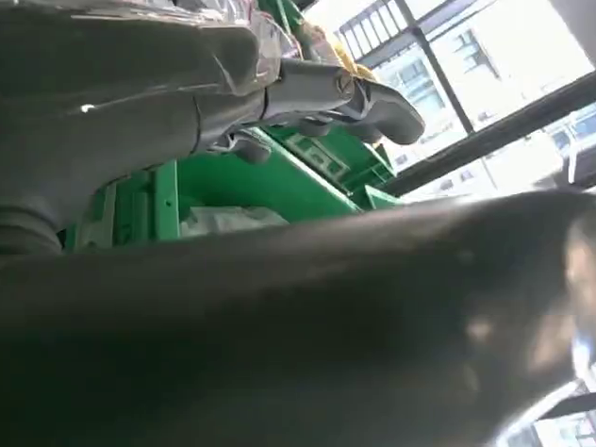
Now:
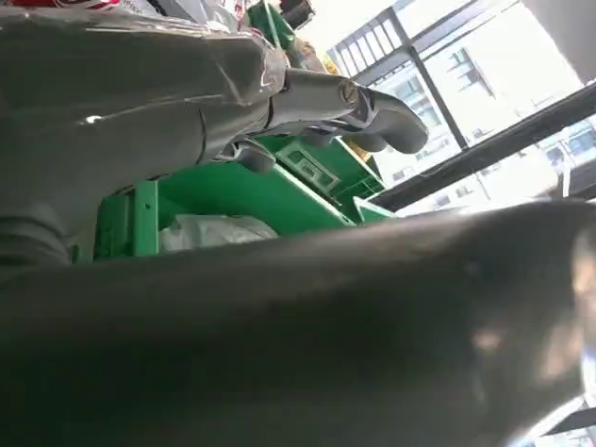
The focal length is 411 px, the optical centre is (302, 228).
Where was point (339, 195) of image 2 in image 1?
[348, 183]
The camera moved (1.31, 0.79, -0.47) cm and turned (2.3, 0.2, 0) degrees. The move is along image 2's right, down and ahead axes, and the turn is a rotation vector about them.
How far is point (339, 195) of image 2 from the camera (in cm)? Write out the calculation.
Match in image 1: (348, 183)
Lens distortion: small
Without the rotation = (348, 183) rotated by (-2.3, -0.2, 0) degrees = (346, 200)
Shift in x = 346 - 339 = 7 px, too small to triangulate
Depth by eye: about 88.1 cm
